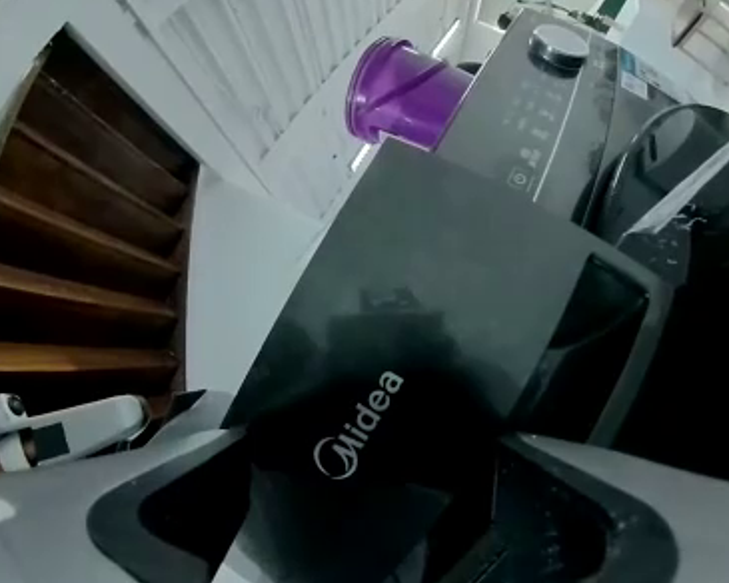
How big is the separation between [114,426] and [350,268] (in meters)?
0.183

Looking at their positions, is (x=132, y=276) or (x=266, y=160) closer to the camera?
(x=132, y=276)

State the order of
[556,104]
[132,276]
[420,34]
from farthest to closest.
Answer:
[420,34] → [132,276] → [556,104]

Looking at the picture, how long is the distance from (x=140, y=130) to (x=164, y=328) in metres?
1.133

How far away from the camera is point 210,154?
5.670ft

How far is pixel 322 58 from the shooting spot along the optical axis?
7.941 feet

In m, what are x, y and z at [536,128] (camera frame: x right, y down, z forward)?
(0.150, -0.143, 0.223)

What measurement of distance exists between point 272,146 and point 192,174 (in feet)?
3.207

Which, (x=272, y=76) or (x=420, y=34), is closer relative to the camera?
(x=272, y=76)

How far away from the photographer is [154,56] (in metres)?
1.040

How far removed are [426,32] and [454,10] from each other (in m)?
0.968

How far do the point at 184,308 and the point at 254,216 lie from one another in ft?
2.301

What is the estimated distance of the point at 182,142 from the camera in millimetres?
1559

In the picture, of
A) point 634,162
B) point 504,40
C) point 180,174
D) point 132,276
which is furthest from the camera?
point 180,174

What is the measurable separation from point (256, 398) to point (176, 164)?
7.154 ft

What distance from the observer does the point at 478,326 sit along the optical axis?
0.102 metres

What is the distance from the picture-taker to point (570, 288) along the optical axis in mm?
102

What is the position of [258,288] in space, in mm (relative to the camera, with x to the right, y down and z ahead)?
(-607, -16, 1683)

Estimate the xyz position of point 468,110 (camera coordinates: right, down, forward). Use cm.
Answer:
(9.2, -16.1, 23.7)

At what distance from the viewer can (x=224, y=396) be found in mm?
577

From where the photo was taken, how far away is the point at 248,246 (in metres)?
1.751

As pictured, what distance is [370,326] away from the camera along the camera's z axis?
10.2 centimetres
